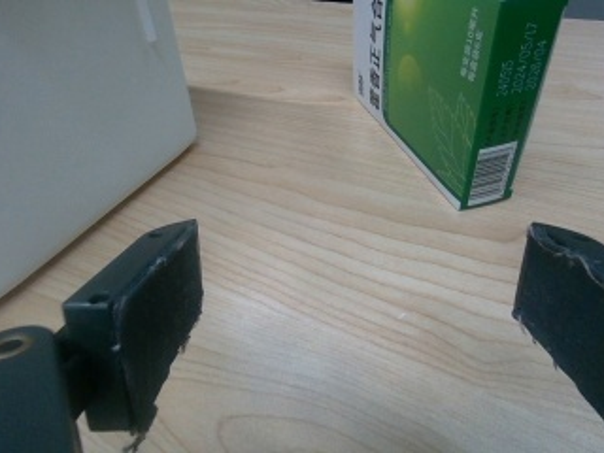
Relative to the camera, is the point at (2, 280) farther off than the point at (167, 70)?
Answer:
no
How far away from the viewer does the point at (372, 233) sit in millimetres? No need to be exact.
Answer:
184 mm
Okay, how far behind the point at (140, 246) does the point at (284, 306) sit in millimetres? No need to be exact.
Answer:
74 mm
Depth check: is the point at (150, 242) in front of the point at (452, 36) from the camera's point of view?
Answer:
yes
